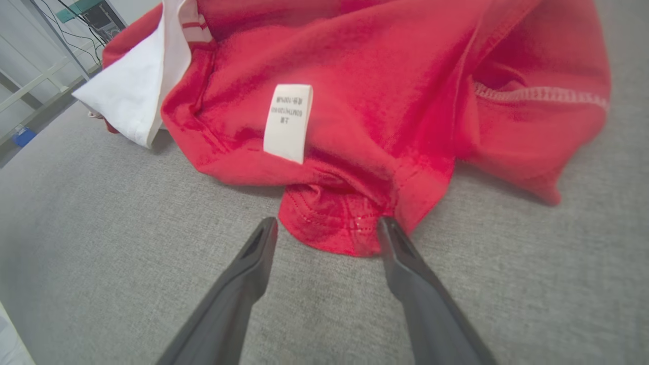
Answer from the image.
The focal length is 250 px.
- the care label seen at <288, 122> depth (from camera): 10.7 centimetres
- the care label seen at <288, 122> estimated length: 3.1 centimetres
